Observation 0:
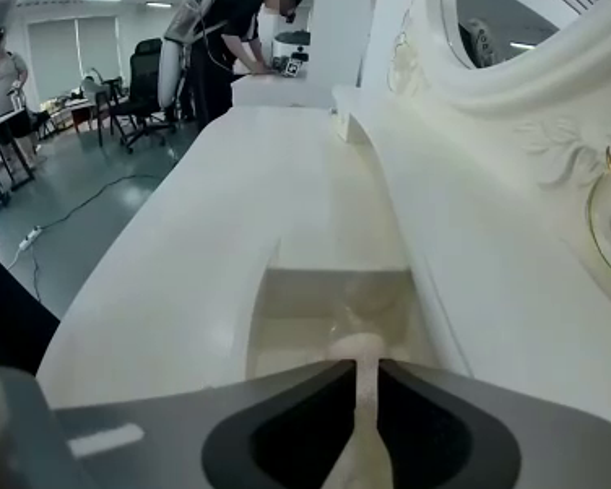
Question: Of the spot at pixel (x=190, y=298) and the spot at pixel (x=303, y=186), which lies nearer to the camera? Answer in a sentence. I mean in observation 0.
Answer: Looking at the spot at pixel (x=190, y=298) and the spot at pixel (x=303, y=186), what sits nearer the lens is the spot at pixel (x=190, y=298).

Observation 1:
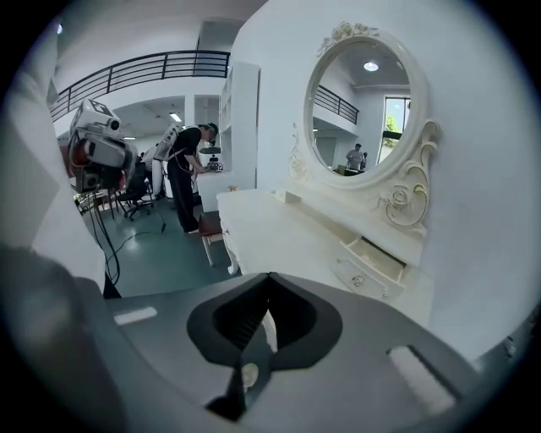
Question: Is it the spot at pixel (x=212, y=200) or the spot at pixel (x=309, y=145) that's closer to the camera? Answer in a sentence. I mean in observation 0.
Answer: Of the spot at pixel (x=212, y=200) and the spot at pixel (x=309, y=145), the camera is closer to the spot at pixel (x=212, y=200).

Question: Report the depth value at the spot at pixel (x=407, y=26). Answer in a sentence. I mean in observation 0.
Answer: The camera sees the spot at pixel (x=407, y=26) at a depth of 38.4 centimeters.

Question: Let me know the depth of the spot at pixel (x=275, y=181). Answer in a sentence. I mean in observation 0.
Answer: Seen from the camera, the spot at pixel (x=275, y=181) lies at a depth of 37.8 centimeters.

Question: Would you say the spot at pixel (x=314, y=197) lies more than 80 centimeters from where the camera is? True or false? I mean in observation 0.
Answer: False

